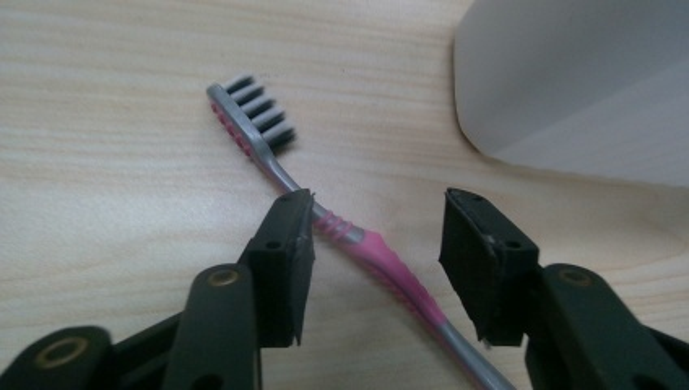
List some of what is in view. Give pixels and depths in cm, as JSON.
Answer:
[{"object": "pink toothbrush", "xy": [342, 236], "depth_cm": 11.0}]

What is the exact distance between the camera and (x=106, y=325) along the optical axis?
10.2 centimetres

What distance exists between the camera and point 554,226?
14.2 centimetres

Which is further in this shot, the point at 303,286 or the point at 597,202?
the point at 597,202

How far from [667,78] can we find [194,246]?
0.434 ft

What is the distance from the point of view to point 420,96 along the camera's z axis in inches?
5.54

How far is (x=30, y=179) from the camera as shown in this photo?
10.6 centimetres

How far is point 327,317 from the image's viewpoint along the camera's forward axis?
116 millimetres

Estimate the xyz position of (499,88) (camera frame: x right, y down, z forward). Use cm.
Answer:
(5.0, -3.4, 11.3)

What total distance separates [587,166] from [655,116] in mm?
43

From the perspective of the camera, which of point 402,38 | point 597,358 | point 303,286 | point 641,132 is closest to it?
point 597,358

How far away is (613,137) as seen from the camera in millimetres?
109

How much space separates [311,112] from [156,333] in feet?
0.292

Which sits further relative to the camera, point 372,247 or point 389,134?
point 389,134

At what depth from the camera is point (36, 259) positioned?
10.2 centimetres

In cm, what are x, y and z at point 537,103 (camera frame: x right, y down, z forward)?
(5.6, -2.7, 10.3)

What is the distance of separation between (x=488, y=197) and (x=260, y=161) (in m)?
0.088

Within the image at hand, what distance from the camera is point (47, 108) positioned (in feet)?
0.364
